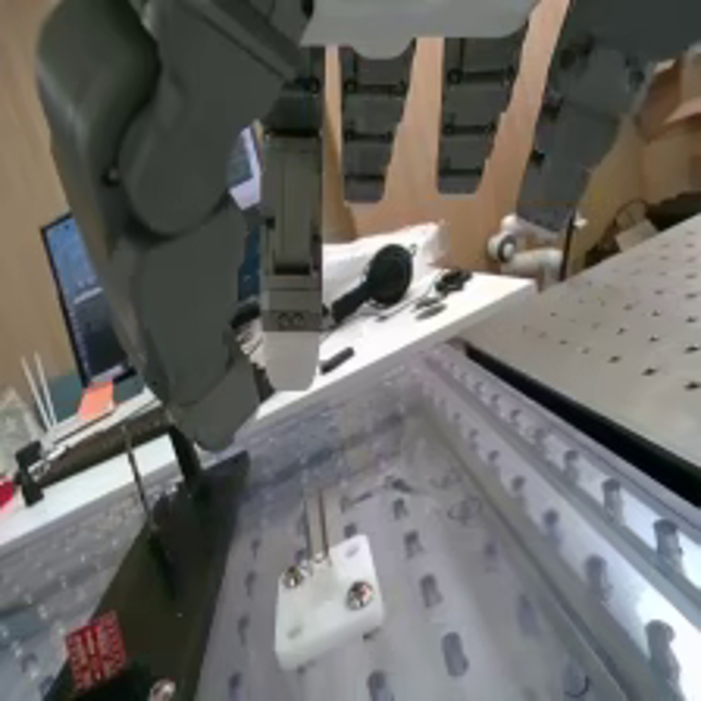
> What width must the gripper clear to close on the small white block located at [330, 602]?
Close to 39 millimeters.
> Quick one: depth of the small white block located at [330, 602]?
157 millimeters, roughly.
